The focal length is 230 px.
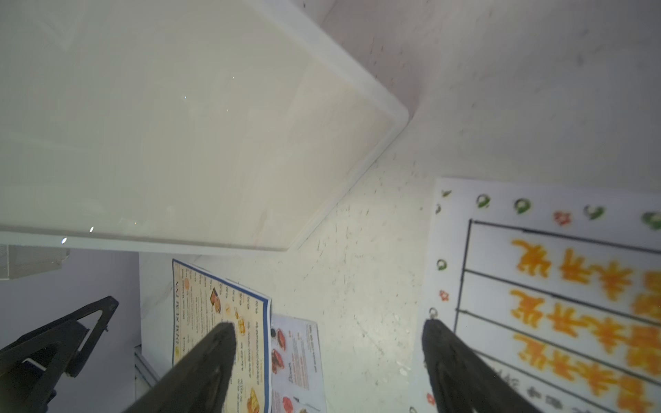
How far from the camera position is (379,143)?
0.546 feet

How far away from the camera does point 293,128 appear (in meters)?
0.127

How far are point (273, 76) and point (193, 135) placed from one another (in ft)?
0.149

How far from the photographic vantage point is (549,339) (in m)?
0.122

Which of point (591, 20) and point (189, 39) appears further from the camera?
point (591, 20)

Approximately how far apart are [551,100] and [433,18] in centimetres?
8.7

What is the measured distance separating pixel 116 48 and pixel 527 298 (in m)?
0.211

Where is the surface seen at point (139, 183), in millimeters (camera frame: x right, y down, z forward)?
(-96, -9, 118)

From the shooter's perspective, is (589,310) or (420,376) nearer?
(589,310)

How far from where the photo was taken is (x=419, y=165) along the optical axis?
0.162m

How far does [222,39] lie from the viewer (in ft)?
0.279

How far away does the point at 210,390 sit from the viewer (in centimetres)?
8.1

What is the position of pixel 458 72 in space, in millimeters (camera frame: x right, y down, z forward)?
(84, -77, 147)

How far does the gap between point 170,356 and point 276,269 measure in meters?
0.385

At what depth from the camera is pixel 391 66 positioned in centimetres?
17.4

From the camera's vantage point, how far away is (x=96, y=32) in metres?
0.072

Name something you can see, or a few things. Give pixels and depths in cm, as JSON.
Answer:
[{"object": "white dotted table sheet", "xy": [554, 286], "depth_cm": 12.1}]

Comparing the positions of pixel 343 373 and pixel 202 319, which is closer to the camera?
pixel 343 373
